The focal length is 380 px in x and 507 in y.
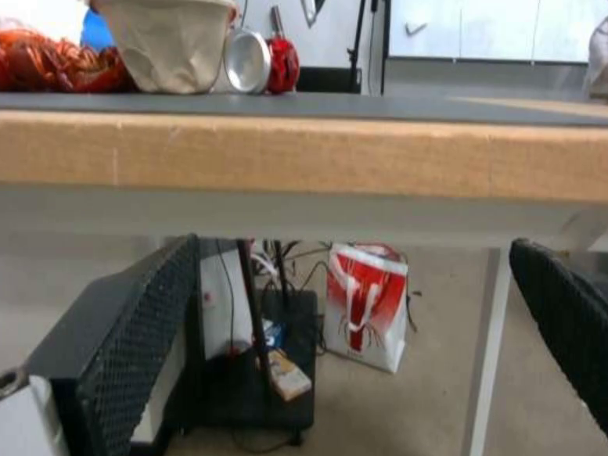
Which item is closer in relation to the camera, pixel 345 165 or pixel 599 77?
pixel 345 165

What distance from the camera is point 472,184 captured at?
0.152 m

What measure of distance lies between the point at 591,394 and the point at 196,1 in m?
0.347

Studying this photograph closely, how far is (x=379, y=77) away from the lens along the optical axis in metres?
2.649

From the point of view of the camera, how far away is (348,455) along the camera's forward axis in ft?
3.431

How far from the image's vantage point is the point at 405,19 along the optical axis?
237.2 cm

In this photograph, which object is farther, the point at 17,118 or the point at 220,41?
the point at 220,41

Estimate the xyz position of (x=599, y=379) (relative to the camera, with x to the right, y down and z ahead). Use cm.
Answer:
(6.7, 2.6, 8.2)

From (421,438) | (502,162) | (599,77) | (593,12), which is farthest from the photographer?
(593,12)

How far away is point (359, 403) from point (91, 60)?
1.068 m

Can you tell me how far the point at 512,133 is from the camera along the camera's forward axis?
147 mm

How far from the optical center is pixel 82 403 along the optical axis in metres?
0.067

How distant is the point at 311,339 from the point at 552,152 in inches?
49.87

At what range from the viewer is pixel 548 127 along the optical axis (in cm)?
15.3

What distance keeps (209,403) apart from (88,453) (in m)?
1.100

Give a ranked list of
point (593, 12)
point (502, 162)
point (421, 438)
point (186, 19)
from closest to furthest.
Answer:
point (502, 162), point (186, 19), point (421, 438), point (593, 12)

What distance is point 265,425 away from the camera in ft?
3.425

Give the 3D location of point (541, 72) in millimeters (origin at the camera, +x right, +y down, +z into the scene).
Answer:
(1735, -851, 2676)

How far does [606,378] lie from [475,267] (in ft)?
7.436

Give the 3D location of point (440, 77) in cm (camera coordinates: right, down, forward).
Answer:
(100.2, -82.4, 274.2)

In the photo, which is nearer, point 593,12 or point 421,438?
point 421,438

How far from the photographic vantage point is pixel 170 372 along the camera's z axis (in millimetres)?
1135

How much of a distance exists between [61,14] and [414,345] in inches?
53.32
